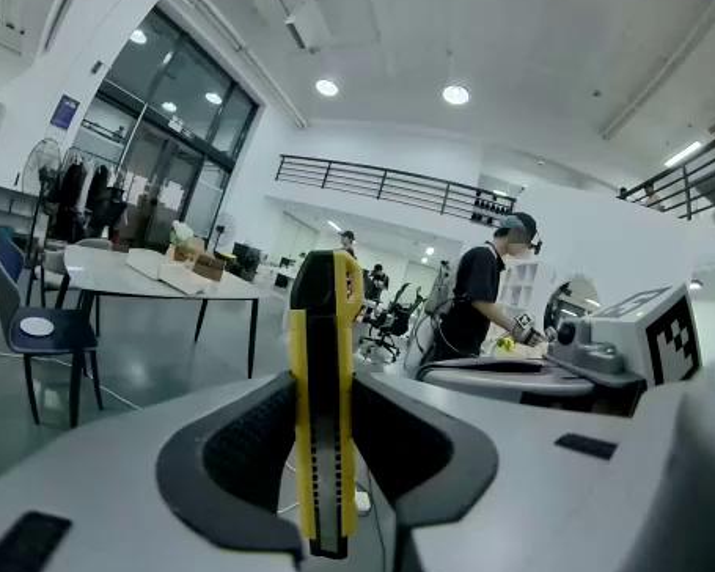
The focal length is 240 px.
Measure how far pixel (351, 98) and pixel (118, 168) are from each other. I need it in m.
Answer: 5.37 metres
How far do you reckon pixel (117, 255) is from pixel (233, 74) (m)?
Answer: 5.34 metres
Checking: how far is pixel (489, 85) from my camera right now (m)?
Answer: 3.58 metres
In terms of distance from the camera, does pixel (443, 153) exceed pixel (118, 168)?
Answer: yes
